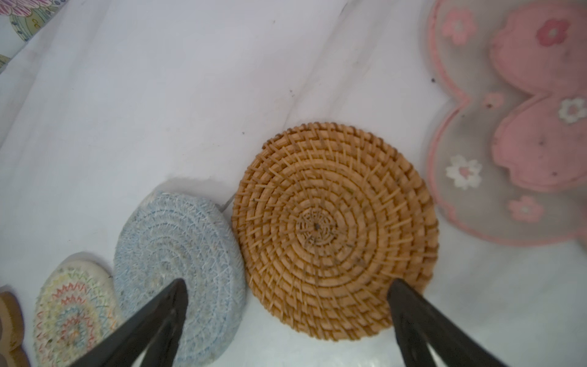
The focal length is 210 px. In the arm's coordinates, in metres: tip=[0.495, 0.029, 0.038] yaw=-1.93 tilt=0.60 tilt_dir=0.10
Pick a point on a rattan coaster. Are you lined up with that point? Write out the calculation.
Rattan coaster: at (335, 224)
Going straight down, the gripper lands at: (293, 273)
Error right in the image ≈ 0.022 m
Error up in the image ≈ 0.026 m
Image right, in the arm's axes = (cos(yaw), sin(yaw)) = (cos(-1.93), sin(-1.93)) = (-0.352, -0.936)
Image up, in the arm's axes = (-sin(yaw), cos(yaw)) = (0.936, -0.352)
Move = error right * image right + error up * image up = 0.022 * (-0.352, -0.936) + 0.026 * (0.936, -0.352) = (0.017, -0.030) m
New position = tip + move = (0.495, 0.029) + (0.017, -0.030) = (0.512, -0.001) m
Length of the move = sqrt(0.017^2 + (-0.030)^2) = 0.034 m
Lined up (within 0.02 m)? 0.034 >= 0.02, so no
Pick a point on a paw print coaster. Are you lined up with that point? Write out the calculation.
Paw print coaster: at (508, 49)
Going straight down, the gripper lands at: (293, 273)
Error right in the image ≈ 0.099 m
Error up in the image ≈ 0.102 m
Image right, in the arm's axes = (cos(yaw), sin(yaw)) = (cos(-1.93), sin(-1.93)) = (-0.352, -0.936)
Image up, in the arm's axes = (-sin(yaw), cos(yaw)) = (0.936, -0.352)
Move = error right * image right + error up * image up = 0.099 * (-0.352, -0.936) + 0.102 * (0.936, -0.352) = (0.061, -0.129) m
New position = tip + move = (0.495, 0.029) + (0.061, -0.129) = (0.556, -0.100) m
Length of the move = sqrt(0.061^2 + (-0.129)^2) = 0.143 m
Lined up (within 0.02 m)? 0.143 >= 0.02, so no
